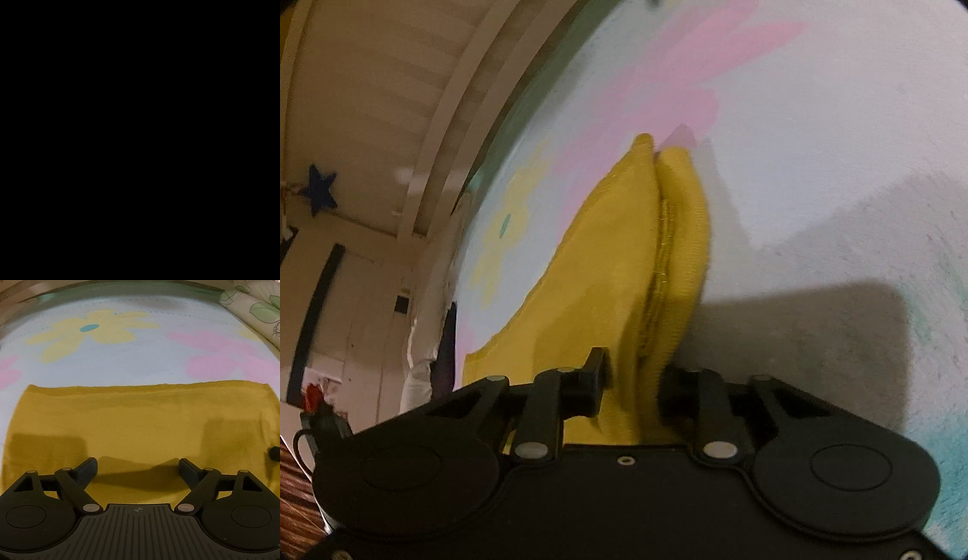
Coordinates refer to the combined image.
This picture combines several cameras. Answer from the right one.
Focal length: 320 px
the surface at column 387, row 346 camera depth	37 inches
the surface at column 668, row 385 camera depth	4 inches
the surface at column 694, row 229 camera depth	5 inches
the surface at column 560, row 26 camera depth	27 inches
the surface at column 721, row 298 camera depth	5 inches
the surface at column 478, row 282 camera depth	22 inches
